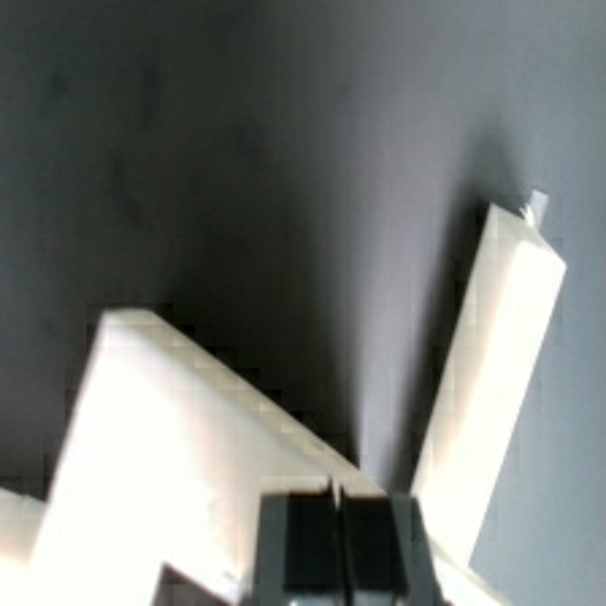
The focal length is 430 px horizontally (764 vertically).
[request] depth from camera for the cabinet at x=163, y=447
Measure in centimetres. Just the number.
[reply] 14.4
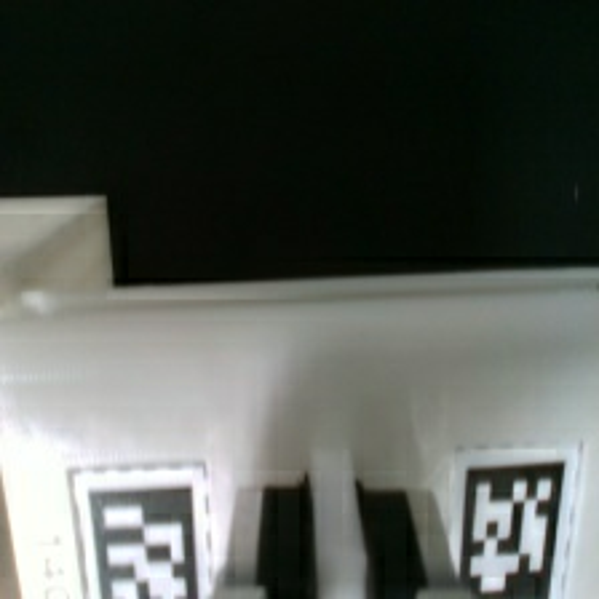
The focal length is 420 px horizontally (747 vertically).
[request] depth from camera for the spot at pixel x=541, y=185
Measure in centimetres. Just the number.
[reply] 13.1
